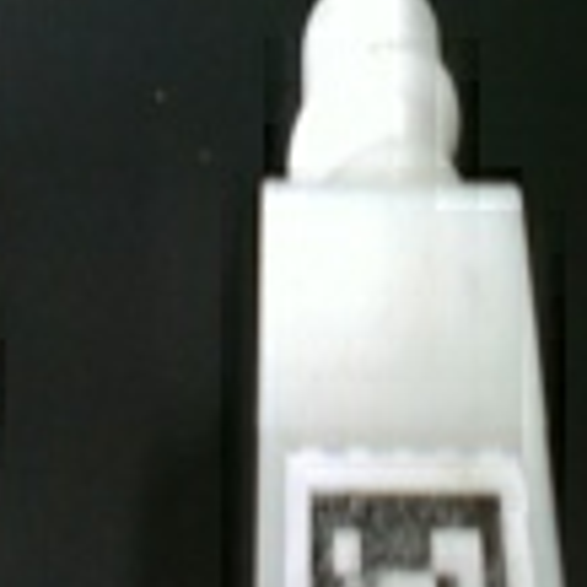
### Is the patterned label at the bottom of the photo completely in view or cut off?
It is cut off by the bottom edge of the photo.

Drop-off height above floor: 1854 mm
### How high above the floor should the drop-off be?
The drop-off should be 1854 mm above the floor.

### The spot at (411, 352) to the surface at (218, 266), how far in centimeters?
5.3 cm

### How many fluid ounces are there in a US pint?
There are 16 US fluid ounces in a US pint.

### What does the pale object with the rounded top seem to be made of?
Probably white plastic

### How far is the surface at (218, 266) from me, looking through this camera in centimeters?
12.7 cm

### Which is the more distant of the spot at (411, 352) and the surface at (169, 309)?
the surface at (169, 309)

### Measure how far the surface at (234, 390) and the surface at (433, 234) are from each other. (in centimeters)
4.5 cm

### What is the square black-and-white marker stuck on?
It is on the front of the white object with the rounded top.

